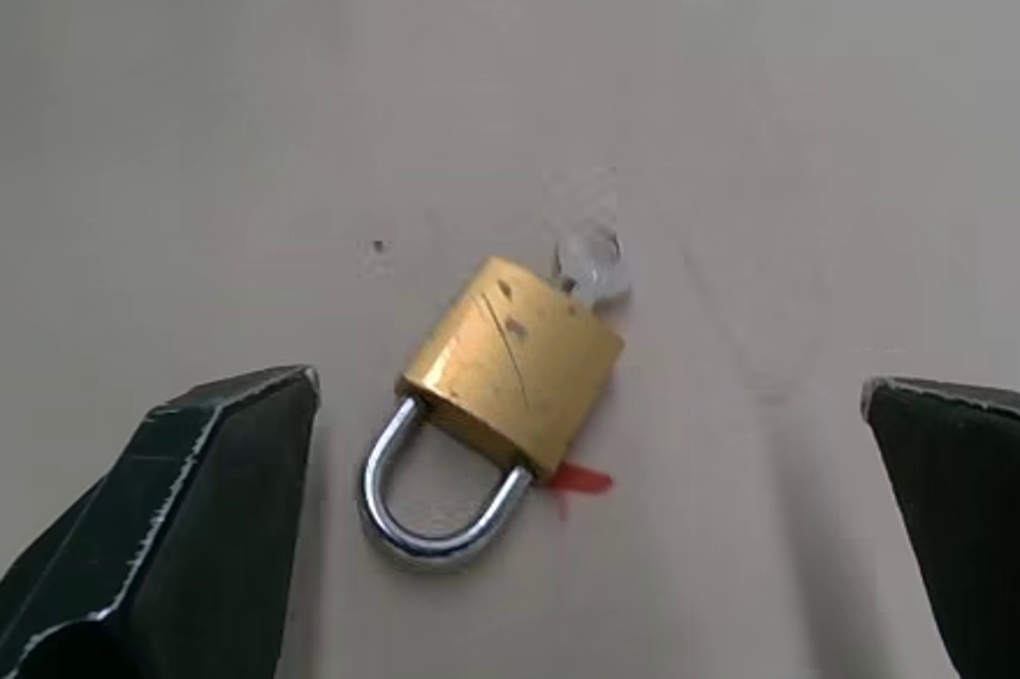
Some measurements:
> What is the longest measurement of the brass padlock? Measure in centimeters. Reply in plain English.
It's 4.0 cm long.
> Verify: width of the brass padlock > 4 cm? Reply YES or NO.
NO.
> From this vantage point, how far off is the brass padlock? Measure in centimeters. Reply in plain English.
Estimated at 11.1 cm.
